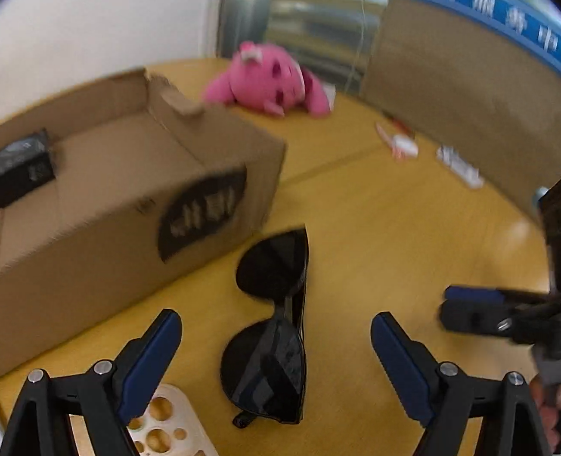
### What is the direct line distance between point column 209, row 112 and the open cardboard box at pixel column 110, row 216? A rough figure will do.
18 centimeters.

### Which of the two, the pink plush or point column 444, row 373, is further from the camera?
The pink plush.

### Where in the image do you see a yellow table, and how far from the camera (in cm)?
column 403, row 242, 26 centimeters

